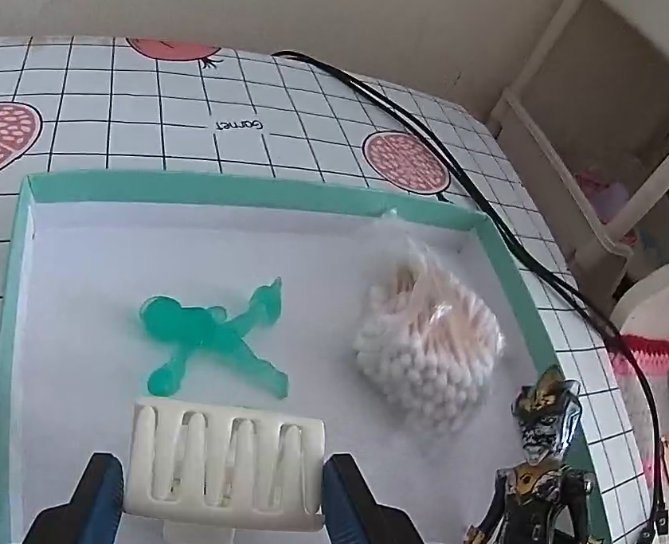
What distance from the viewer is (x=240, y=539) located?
141mm

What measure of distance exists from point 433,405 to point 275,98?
0.223 meters

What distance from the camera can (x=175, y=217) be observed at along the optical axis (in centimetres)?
20.3

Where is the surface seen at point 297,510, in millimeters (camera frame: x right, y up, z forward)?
(-7, -57, 108)

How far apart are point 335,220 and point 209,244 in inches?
2.50

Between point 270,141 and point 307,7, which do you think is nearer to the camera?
point 270,141

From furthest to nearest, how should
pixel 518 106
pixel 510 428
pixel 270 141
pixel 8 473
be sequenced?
pixel 518 106, pixel 270 141, pixel 510 428, pixel 8 473

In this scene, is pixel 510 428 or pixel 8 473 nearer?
pixel 8 473

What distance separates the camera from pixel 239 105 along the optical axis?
291mm

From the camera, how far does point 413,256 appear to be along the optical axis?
0.716 ft

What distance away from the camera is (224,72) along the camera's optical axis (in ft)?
1.018

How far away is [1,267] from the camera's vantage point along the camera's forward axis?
6.49 inches

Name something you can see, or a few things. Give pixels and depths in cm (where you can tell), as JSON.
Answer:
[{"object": "cream shelf", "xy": [657, 72]}, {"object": "teal-rimmed box", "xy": [8, 351], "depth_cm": 12.4}, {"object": "white slotted holder", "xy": [224, 463], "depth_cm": 10.8}, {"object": "translucent green toy", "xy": [211, 336], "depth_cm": 17.2}]

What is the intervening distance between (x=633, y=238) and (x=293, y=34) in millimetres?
350

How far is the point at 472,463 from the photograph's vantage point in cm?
19.7

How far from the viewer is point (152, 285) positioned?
184mm

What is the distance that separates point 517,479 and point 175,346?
5.37 inches

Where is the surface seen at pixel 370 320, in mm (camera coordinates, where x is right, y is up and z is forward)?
(15, -20, 201)
